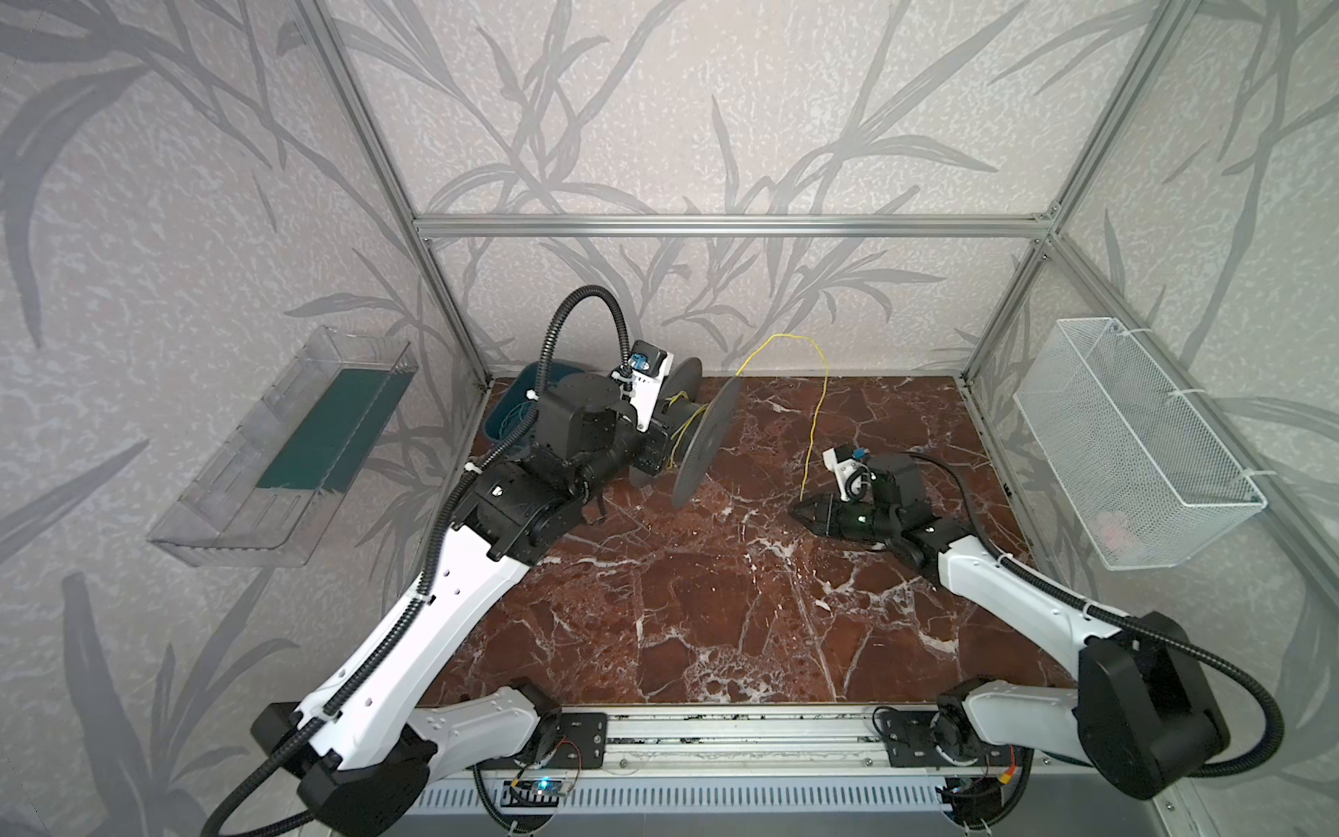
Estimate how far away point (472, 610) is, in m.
0.42
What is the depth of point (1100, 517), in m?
0.76
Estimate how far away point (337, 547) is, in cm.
79.7
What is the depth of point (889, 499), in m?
0.69
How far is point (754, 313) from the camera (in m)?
1.15
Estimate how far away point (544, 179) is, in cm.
91.8
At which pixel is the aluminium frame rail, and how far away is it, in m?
(428, 229), 0.959 m
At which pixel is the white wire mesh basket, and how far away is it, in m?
(1153, 476), 0.632 m
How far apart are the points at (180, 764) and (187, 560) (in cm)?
22.3
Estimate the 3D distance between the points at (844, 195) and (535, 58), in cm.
55.7
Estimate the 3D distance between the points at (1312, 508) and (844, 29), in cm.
84.6
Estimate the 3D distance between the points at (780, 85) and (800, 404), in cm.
62.6
